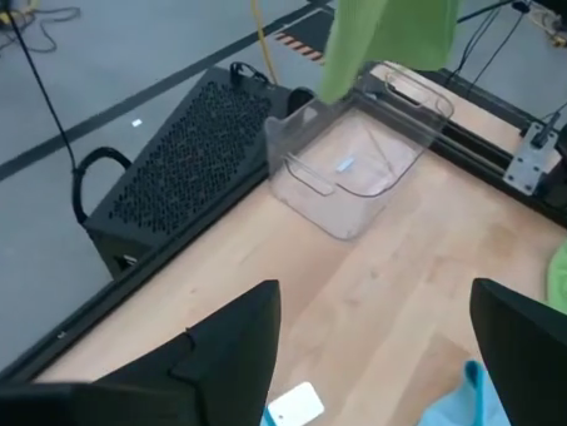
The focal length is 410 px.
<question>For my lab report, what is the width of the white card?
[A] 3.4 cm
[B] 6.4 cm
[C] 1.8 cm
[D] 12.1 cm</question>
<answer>A</answer>
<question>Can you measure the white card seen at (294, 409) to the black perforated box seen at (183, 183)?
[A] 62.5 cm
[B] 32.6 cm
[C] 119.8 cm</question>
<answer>A</answer>
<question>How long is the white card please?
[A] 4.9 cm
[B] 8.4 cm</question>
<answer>A</answer>
